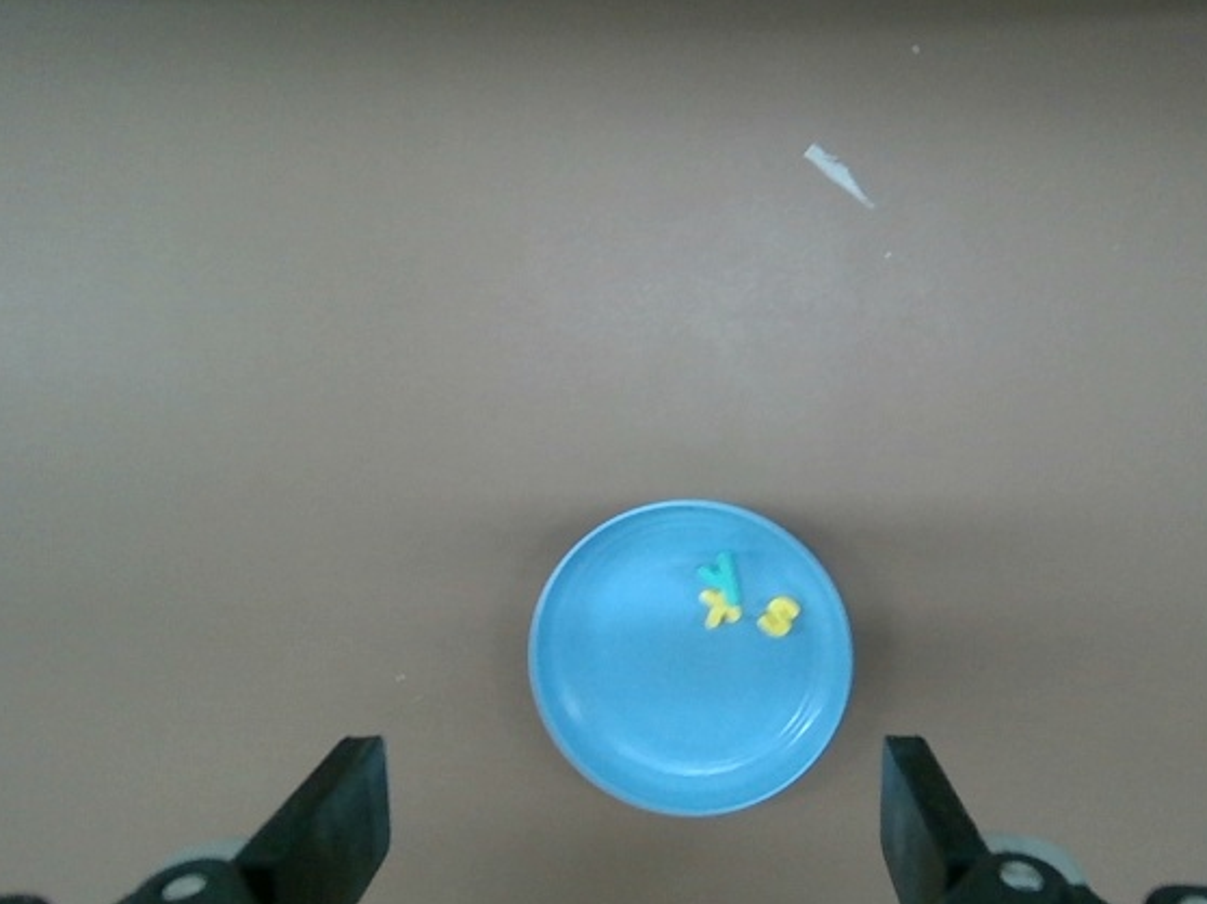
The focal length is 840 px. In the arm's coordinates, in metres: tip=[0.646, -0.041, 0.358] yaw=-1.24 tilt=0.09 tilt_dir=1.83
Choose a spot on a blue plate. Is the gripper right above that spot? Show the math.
Blue plate: at (639, 686)
Where the gripper would land: (725, 487)
Error right in the image ≈ -0.056 m
Error up in the image ≈ -0.125 m
Image right, in the arm's axes = (cos(yaw), sin(yaw)) = (cos(-1.24), sin(-1.24)) = (0.325, -0.946)
Image up, in the arm's axes = (-sin(yaw), cos(yaw)) = (0.946, 0.325)
Move = error right × image right + error up × image up = -0.056 × (0.325, -0.946) + (-0.125) × (0.946, 0.325) = (-0.136, 0.012) m
Goal = tip + move = (0.646, -0.041) + (-0.136, 0.012) = (0.510, -0.029) m
Length of the move = √((-0.136)² + 0.012²) = 0.137 m
Lined up (within 0.02 m)? 0.137 ≥ 0.02, so no
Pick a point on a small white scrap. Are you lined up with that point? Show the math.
Small white scrap: at (840, 171)
Where the gripper would land: (725, 487)
Error right in the image ≈ 0.072 m
Error up in the image ≈ 0.195 m
Image right, in the arm's axes = (cos(yaw), sin(yaw)) = (cos(-1.24), sin(-1.24)) = (0.325, -0.946)
Image up, in the arm's axes = (-sin(yaw), cos(yaw)) = (0.946, 0.325)
Move = error right × image right + error up × image up = 0.072 × (0.325, -0.946) + 0.195 × (0.946, 0.325) = (0.208, -0.005) m
Goal = tip + move = (0.646, -0.041) + (0.208, -0.005) = (0.854, -0.046) m
Length of the move = √(0.208² + (-0.005)²) = 0.208 m
Lined up (within 0.02 m)? 0.208 ≥ 0.02, so no
